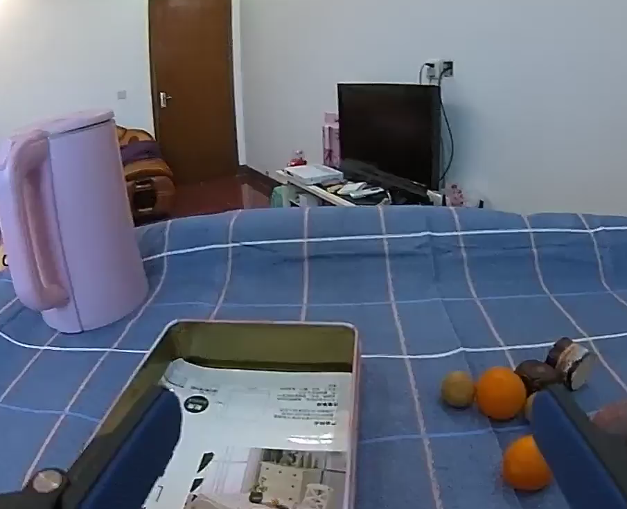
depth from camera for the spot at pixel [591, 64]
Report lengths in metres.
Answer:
It's roughly 1.028 m from the lens.
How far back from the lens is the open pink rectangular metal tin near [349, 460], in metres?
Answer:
I'd say 0.190 m.
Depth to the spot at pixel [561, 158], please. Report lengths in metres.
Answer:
Estimated at 1.233 m.
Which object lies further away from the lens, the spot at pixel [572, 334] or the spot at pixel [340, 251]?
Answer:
the spot at pixel [340, 251]
